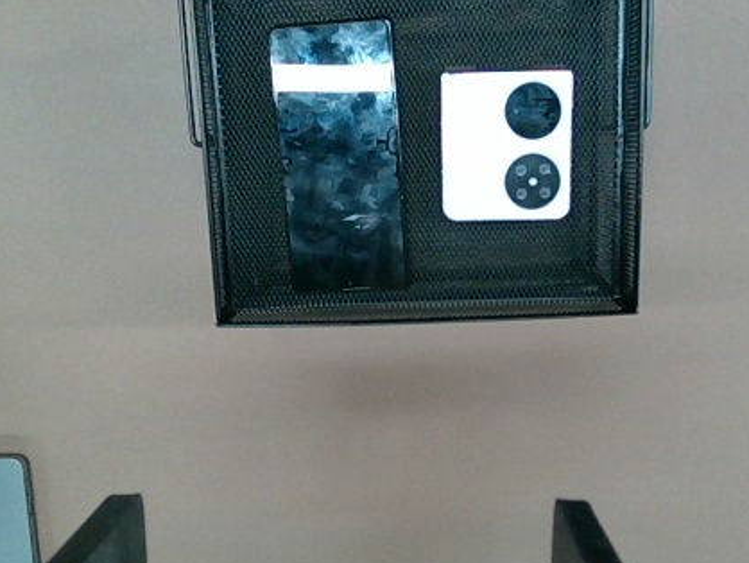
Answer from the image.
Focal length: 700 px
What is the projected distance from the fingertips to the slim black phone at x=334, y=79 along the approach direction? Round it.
10 inches
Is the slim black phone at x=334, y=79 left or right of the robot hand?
left
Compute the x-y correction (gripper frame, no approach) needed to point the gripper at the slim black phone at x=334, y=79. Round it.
left 1 inch and up 5 inches
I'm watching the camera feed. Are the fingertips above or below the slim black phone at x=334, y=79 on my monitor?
below
